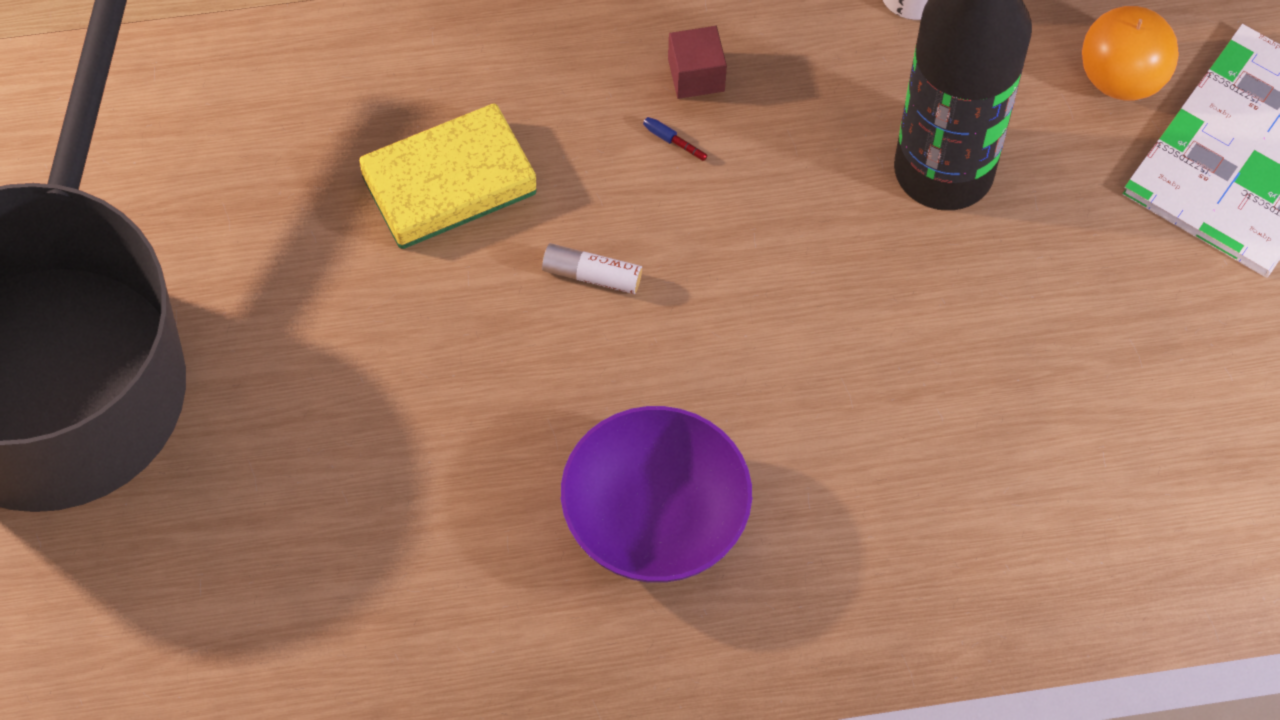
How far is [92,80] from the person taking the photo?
5.954 feet

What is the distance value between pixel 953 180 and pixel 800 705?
40.6 centimetres

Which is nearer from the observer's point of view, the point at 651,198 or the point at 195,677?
the point at 195,677

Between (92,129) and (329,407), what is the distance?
25.5 centimetres

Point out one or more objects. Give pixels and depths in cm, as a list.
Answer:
- battery [591, 268]: 187.6 cm
- plug [672, 137]: 194.2 cm

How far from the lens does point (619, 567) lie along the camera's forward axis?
1770 mm

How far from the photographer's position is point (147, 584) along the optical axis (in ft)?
5.842

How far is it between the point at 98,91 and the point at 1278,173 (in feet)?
2.826

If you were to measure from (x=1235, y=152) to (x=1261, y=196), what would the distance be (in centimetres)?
4.1

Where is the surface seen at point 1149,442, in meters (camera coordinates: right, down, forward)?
(0.361, 0.058, 1.840)

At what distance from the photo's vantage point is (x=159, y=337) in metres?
1.738

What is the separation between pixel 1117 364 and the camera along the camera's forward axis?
186.8cm

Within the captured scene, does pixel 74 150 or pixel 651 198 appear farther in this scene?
pixel 651 198

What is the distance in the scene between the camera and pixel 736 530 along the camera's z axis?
1.773 meters

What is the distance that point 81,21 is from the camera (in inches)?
107.62

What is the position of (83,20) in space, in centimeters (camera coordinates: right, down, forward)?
(-58.5, -35.7, 273.4)

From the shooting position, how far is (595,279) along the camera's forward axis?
73.95 inches
